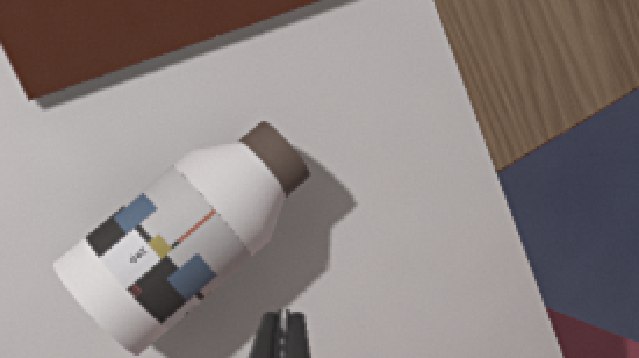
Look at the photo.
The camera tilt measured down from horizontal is 72 deg.
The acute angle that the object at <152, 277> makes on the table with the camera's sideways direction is 39 deg.
